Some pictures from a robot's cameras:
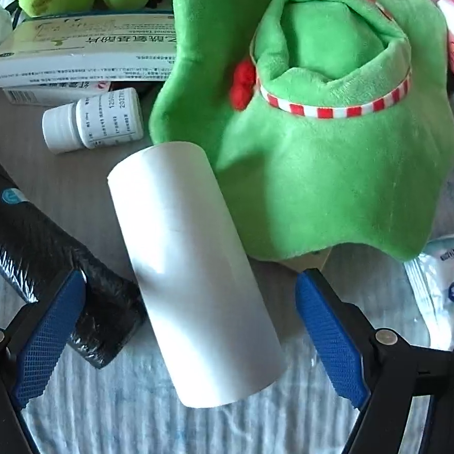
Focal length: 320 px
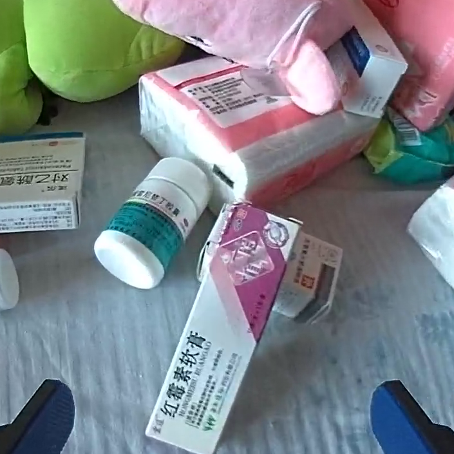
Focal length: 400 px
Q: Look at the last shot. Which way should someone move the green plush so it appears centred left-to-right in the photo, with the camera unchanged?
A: right
